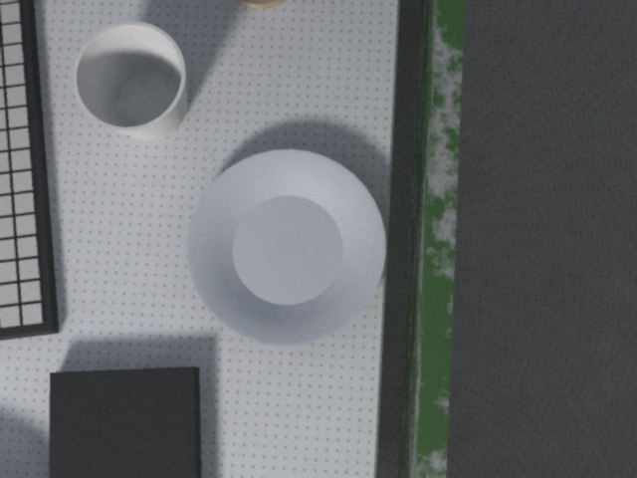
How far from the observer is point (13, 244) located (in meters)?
0.91

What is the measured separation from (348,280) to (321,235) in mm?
45

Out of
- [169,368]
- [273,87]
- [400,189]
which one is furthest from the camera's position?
[400,189]

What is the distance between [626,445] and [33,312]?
0.96 m

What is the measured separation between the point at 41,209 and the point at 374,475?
1.175 feet

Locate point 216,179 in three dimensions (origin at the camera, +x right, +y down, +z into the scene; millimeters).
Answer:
(-86, -50, 900)

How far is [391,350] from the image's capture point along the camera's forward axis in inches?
62.03

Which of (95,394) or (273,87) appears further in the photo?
(273,87)

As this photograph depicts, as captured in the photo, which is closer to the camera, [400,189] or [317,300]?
[317,300]

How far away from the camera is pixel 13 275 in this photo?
2.959 ft

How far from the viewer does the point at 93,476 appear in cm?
86.5

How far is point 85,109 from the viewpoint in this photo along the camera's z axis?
0.85m

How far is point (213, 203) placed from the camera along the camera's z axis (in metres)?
0.90

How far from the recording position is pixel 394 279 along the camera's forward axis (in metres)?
1.59

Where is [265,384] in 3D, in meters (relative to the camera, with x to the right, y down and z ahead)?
(-0.044, 0.121, 0.892)

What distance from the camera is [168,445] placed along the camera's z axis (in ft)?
2.84

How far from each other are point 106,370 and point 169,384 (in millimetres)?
53
